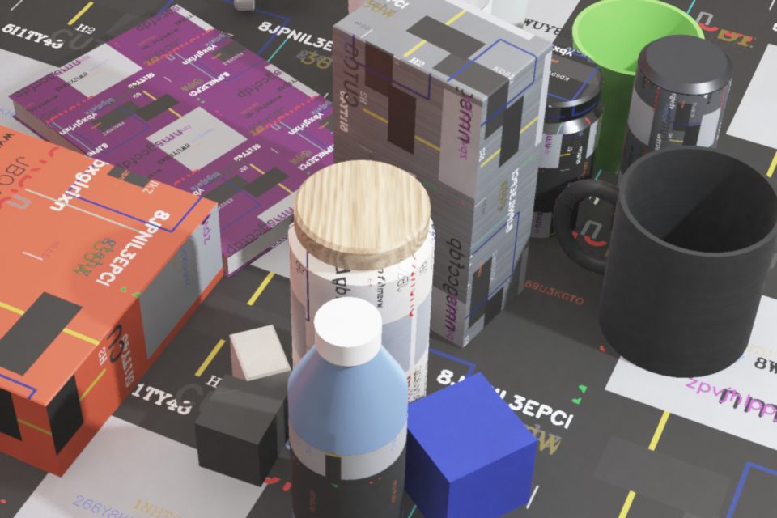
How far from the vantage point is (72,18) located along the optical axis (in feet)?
3.56

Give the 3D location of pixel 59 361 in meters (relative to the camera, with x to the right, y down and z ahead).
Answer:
(-0.168, 0.052, 0.775)

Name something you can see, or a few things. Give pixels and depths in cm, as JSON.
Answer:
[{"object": "mug", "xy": [671, 285], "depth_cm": 80.7}, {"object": "cube", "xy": [467, 453], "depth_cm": 74.8}]

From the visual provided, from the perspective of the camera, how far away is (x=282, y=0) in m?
1.10

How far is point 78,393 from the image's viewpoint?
2.565ft

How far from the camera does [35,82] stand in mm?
1002

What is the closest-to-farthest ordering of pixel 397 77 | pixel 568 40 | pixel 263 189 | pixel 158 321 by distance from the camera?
pixel 397 77 → pixel 158 321 → pixel 263 189 → pixel 568 40

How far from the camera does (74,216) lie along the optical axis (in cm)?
85.1

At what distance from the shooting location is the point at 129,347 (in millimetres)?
819

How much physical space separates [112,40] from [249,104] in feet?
0.39

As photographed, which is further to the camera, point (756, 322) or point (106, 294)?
point (756, 322)

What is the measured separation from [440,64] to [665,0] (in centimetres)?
40.8

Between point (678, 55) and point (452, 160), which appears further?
point (678, 55)

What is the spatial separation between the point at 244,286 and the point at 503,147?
19.9cm

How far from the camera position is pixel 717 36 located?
108.4 centimetres

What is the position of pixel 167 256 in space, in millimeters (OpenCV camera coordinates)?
(-121, -1, 830)

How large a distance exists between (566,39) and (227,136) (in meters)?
0.27

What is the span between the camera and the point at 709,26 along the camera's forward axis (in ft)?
3.58
